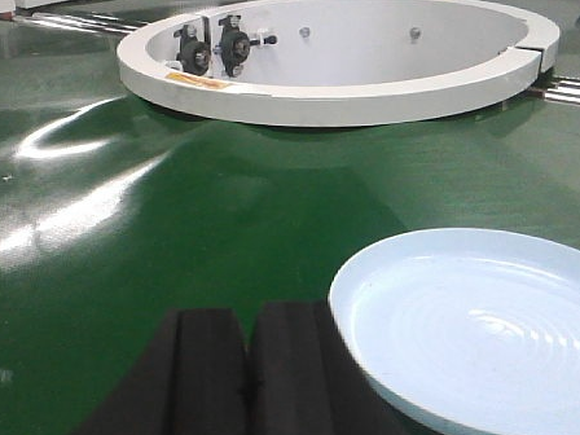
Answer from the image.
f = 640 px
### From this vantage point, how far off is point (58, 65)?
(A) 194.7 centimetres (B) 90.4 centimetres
(B)

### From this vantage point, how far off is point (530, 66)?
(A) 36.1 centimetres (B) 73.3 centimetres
(B)

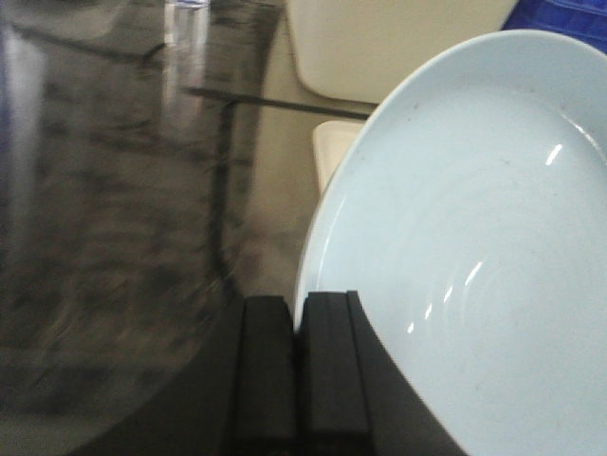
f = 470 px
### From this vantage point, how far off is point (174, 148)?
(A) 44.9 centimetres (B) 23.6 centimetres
(A)

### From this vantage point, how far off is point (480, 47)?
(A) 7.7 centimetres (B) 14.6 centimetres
(B)

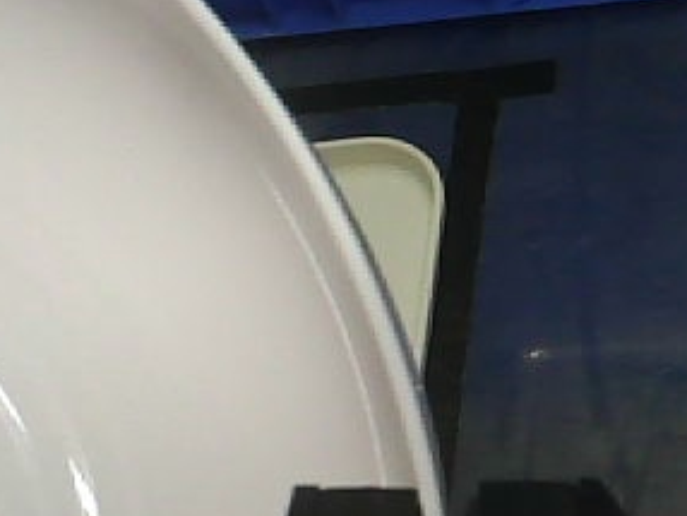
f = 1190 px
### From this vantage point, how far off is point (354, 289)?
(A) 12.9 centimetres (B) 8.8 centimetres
(A)

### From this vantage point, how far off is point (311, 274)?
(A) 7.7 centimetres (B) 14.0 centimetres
(B)

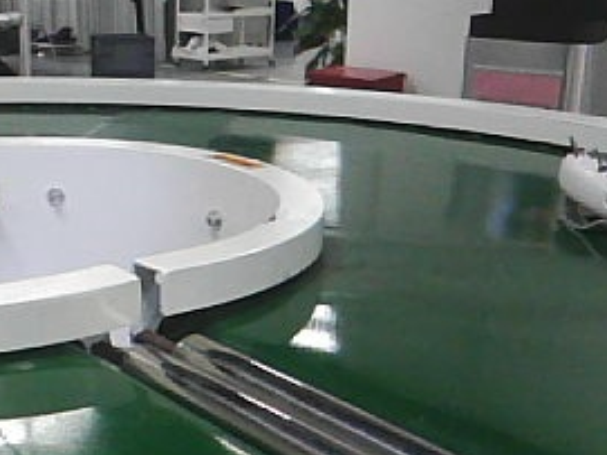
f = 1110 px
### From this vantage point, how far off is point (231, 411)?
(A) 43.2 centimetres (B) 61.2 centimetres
(B)

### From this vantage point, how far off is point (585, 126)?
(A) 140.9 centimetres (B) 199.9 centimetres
(A)

